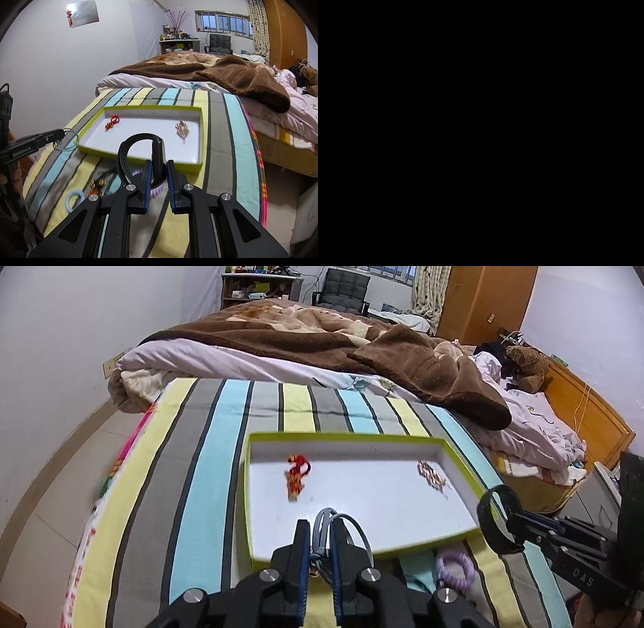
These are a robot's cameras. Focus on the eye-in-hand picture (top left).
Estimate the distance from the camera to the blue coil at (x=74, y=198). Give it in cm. about 17.0 centimeters
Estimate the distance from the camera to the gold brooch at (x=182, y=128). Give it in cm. about 26.6 centimeters
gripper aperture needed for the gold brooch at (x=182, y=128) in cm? about 3.1 centimeters
